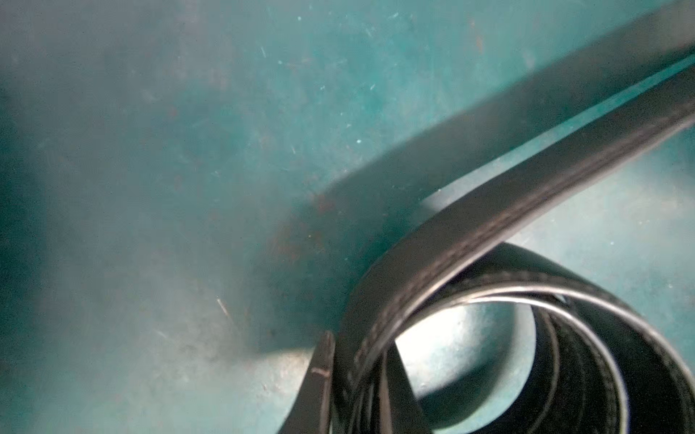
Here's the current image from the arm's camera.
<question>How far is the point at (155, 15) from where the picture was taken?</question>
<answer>I'd estimate 8.3 centimeters.</answer>
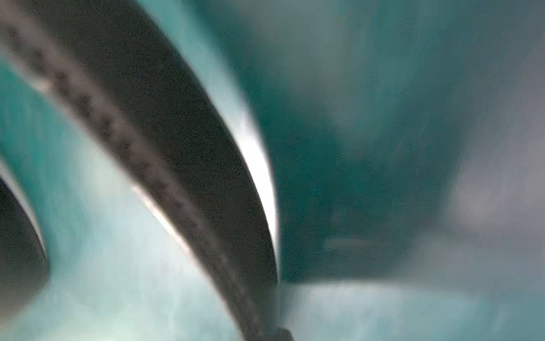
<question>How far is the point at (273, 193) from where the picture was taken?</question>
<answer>I'd estimate 9.6 centimeters.</answer>
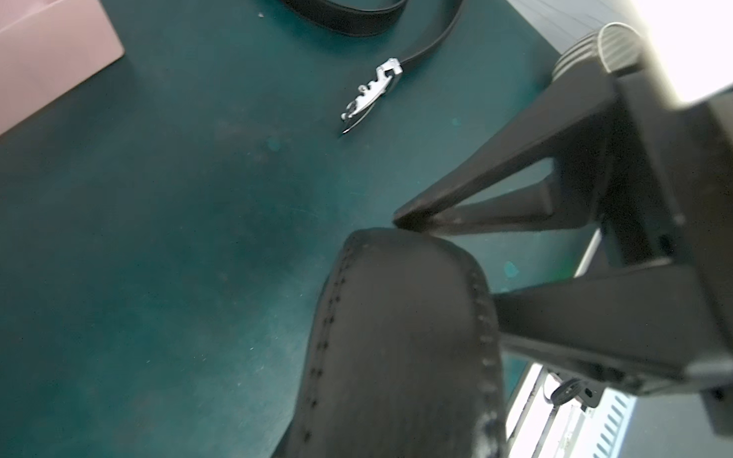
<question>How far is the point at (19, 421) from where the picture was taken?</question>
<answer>I'd estimate 23.0 centimeters.</answer>
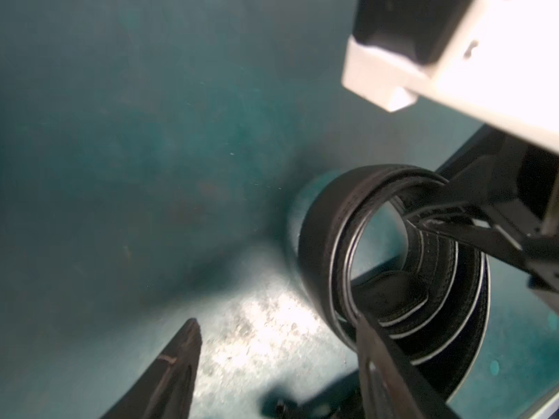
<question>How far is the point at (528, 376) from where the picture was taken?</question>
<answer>I'd estimate 22.5 centimeters.</answer>
